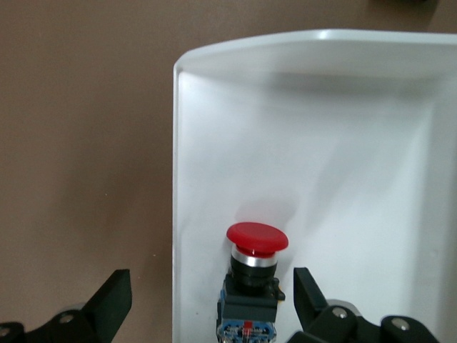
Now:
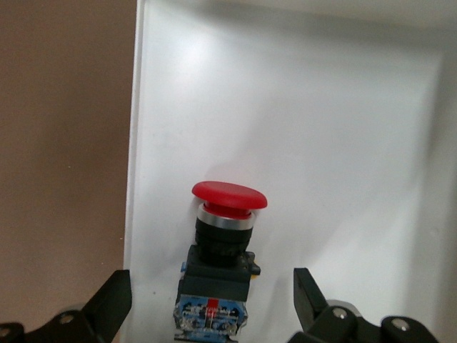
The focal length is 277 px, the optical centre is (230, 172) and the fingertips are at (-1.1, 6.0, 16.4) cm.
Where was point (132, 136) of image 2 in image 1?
[174, 189]
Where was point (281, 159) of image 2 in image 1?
[297, 199]
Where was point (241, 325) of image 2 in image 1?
[272, 340]
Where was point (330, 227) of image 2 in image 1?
[342, 253]
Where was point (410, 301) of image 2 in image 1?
[414, 311]
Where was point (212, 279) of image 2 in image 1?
[246, 306]
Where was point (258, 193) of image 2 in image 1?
[280, 233]
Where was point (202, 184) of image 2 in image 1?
[234, 228]
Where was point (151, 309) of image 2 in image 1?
[195, 327]
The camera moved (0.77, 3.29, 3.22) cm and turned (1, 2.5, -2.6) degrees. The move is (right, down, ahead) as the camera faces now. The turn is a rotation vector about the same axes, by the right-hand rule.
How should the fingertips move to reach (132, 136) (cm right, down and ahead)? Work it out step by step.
In image 1: (174, 189)
Lens distortion: small
With the camera's turn undone = (174, 189) rotated by (-1, -2.5, 2.6) degrees = (160, 191)
Parallax in y = 191 - 136 = 55 px
Pixels from centre = 191 - 172 = 19 px
Depth = (focal length * move down - pixels from centre * move ahead) / parallax = (277 * 3.29 - 19 * 3.22) / 55 = (911.33 - 61.18) / 55 = 850.15 / 55 = 15.5 cm
Right of the camera = (x - centre x) * depth / focal length = (132 - 230) * 15.5 / 277 = -5.5 cm
Down from the camera = (y - centre y) * depth / focal length = (136 - 172) * 15.5 / 277 = -2.0 cm
From the fingertips = (right, down, depth) - fingertips = (-5.5, -2.0, 15.5) - (-1.1, 6.0, 16.4) = (-4.4, -8.0, -0.9) cm
Would the fingertips close on that exact spot? no
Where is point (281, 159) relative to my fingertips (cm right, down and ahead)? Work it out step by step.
In image 1: (297, 199)
Lens distortion: small
With the camera's turn undone = (297, 199) rotated by (-1, -2.5, 2.6) degrees = (283, 206)
Parallax in y = 206 - 159 = 47 px
Pixels from centre = 206 - 172 = 34 px
Depth = (focal length * move down - pixels from centre * move ahead) / parallax = (277 * 3.29 - 34 * 3.22) / 47 = (911.33 - 109.48) / 47 = 801.85 / 47 = 17.1 cm
Right of the camera = (x - centre x) * depth / focal length = (281 - 230) * 17.1 / 277 = 3.1 cm
Down from the camera = (y - centre y) * depth / focal length = (159 - 172) * 17.1 / 277 = -0.8 cm
From the fingertips = (right, down, depth) - fingertips = (3.1, -0.8, 17.1) - (-1.1, 6.0, 16.4) = (4.2, -6.8, 0.7) cm
Would the fingertips close on that exact spot? no
